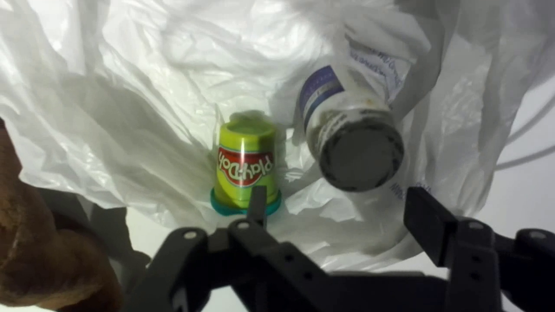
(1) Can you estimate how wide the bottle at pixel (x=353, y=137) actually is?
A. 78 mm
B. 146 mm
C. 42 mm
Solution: C
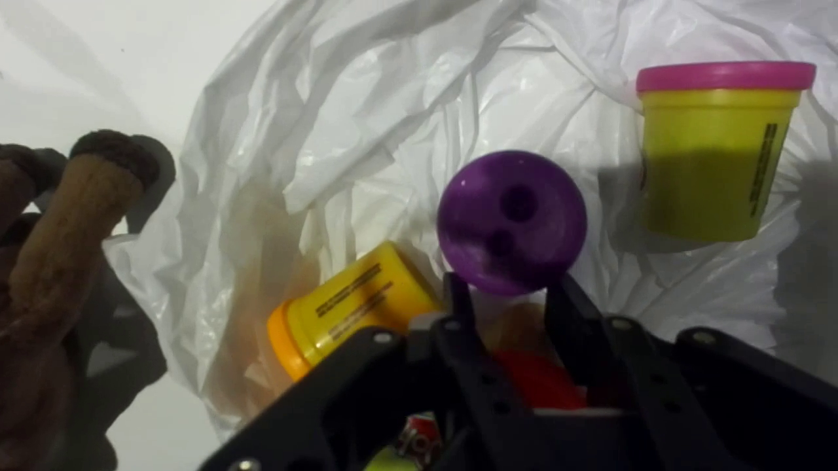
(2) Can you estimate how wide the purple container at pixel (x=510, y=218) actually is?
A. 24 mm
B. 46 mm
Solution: B
